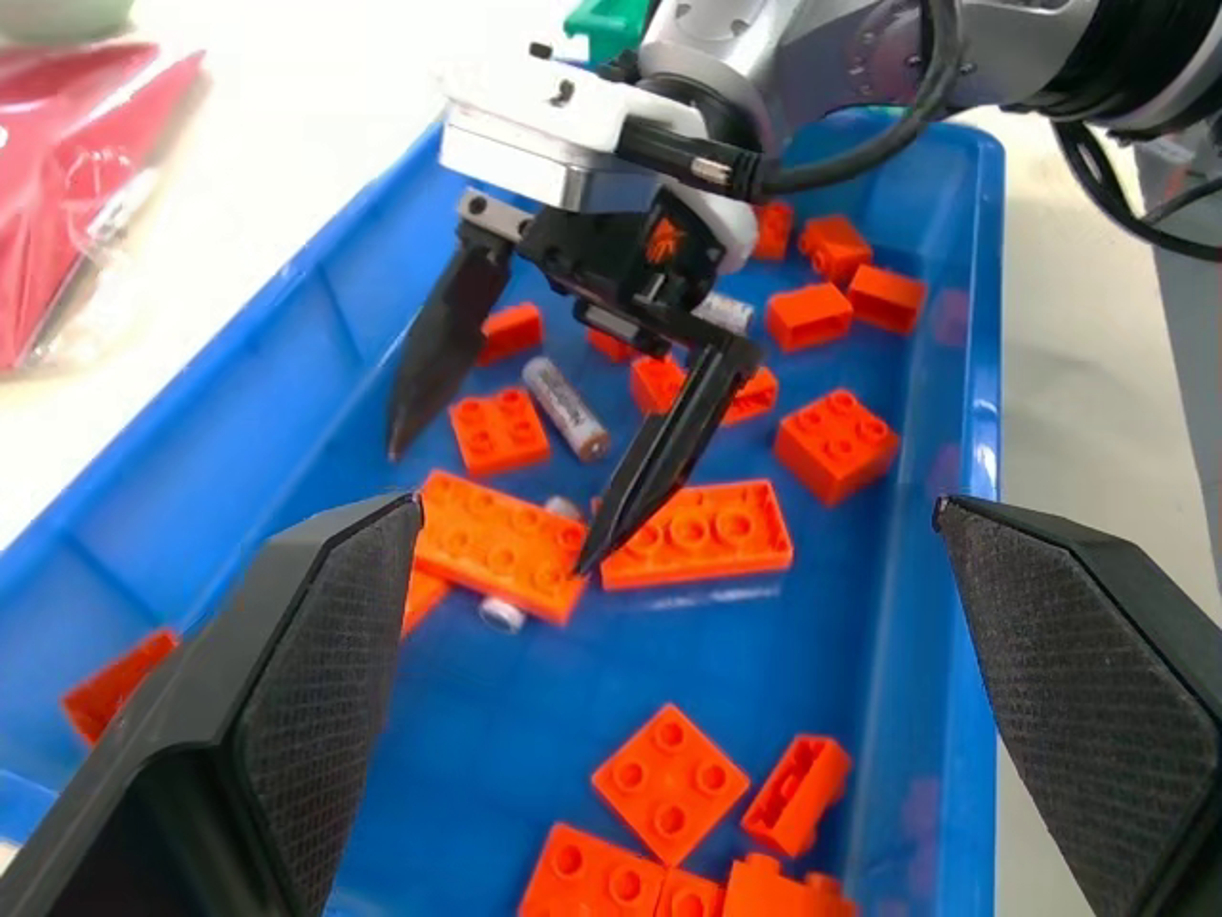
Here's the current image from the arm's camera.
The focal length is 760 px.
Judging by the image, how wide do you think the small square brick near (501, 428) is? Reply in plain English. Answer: 1.2 inches, roughly.
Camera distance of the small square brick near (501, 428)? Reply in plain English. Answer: About 10.5 inches from the camera.
